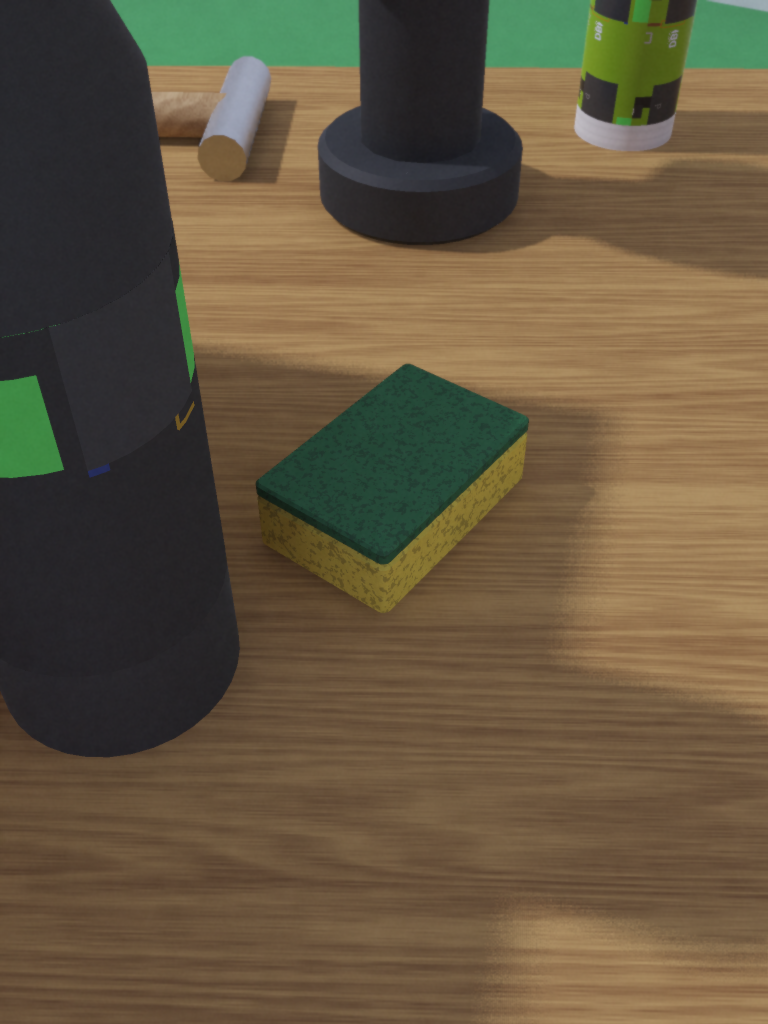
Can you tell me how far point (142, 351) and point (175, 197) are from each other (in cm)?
36.2

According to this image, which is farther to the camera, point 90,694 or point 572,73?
point 572,73

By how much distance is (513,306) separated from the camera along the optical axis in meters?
0.481

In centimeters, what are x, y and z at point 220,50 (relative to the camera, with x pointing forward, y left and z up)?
(256.8, 40.8, 115.2)

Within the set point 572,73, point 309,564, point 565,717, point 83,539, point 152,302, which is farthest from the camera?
point 572,73

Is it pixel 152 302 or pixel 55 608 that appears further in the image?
pixel 55 608

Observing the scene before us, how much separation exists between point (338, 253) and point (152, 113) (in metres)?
0.308

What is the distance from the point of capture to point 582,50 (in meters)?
2.561

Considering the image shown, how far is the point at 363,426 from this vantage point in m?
0.370

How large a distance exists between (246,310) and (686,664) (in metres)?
0.261

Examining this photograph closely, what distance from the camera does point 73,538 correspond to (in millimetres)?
245

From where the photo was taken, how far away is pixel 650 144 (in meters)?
0.595

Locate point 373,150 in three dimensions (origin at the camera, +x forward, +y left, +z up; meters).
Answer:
(0.516, 0.005, 0.181)

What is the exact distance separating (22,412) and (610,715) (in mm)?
197

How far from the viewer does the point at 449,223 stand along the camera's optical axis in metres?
0.510

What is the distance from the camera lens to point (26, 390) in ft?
0.701

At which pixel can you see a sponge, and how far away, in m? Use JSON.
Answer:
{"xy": [392, 484], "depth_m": 0.348}

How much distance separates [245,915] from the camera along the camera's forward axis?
27.3 centimetres
